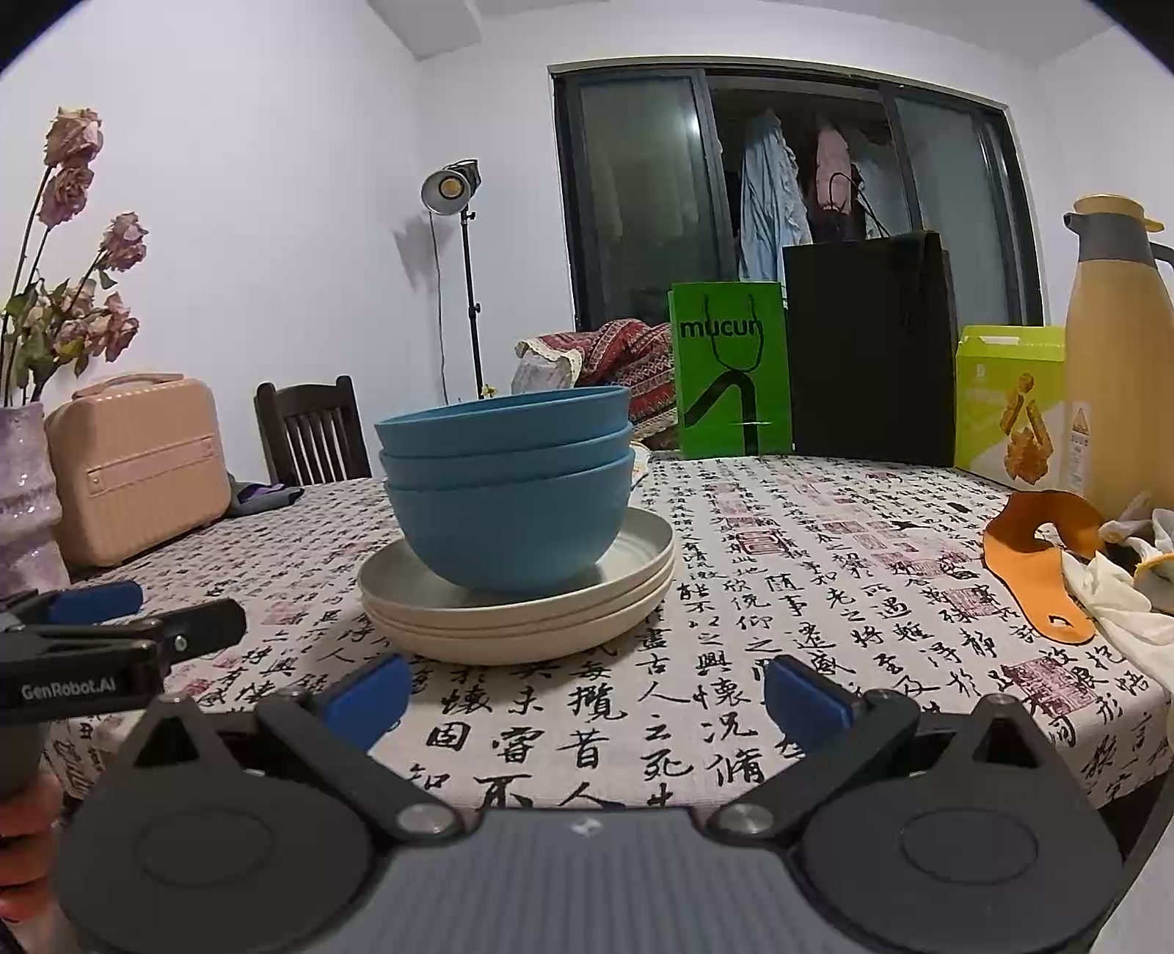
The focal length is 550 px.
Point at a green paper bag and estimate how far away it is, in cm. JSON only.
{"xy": [727, 326], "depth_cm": 75.8}
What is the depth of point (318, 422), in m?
1.27
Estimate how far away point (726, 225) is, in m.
2.01
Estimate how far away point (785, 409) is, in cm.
78.9
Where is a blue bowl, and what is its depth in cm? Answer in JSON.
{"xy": [503, 538], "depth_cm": 27.1}
